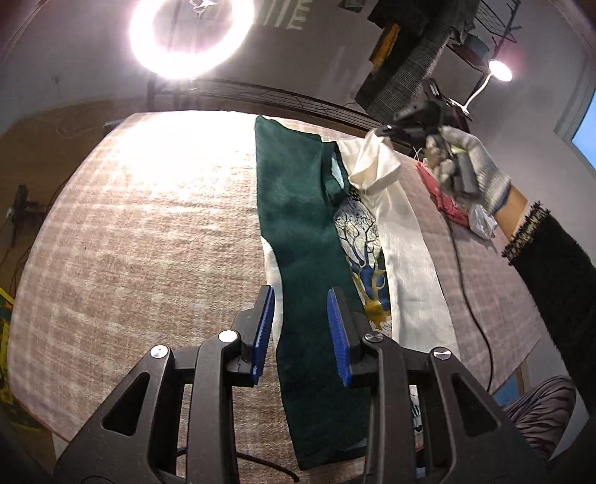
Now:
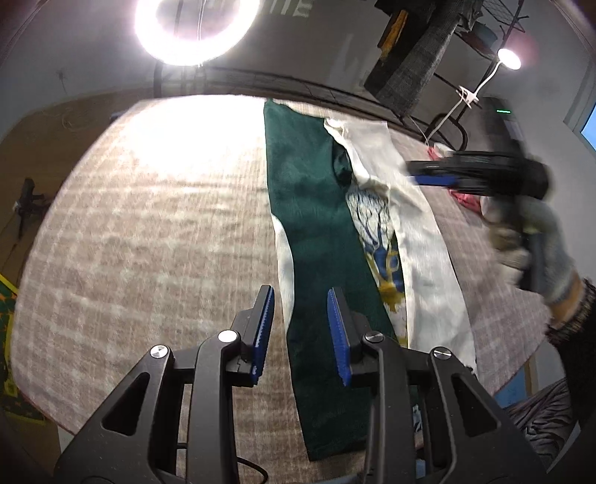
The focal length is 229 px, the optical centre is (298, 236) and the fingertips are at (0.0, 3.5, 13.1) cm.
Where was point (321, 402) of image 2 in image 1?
[310, 414]
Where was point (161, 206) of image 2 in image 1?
[154, 225]
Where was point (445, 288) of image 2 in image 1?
[431, 303]
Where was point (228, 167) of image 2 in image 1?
[219, 187]
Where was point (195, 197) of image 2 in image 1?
[187, 217]
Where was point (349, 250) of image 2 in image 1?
[336, 270]
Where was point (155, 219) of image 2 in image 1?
[148, 237]
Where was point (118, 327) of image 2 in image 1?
[115, 343]
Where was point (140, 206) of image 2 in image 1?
[133, 224]
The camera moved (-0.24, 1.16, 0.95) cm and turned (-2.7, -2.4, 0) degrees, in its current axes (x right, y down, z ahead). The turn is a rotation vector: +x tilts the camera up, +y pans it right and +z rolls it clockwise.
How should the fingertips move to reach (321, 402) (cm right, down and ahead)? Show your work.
Same point in image 1: (310, 414)
Lens distortion: too large to triangulate
Estimated depth: about 16.6 cm
Right of the camera: about 2.1 cm
Down from the camera: about 15.0 cm
Offset = (right, down, depth) - fingertips = (2.1, 15.0, 16.6) - (0.0, 3.5, 13.1) = (2.1, 11.5, 3.5) cm
Between the fingers? no
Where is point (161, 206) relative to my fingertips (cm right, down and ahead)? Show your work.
Same point in image 1: (154, 225)
Lens distortion: too large to triangulate
Estimated depth: about 25.1 cm
Right of the camera: about -17.3 cm
Down from the camera: about -3.8 cm
Offset = (right, down, depth) - fingertips = (-17.3, -3.8, 25.1) - (0.0, 3.5, 13.1) = (-17.3, -7.3, 12.0) cm
Between the fingers? no
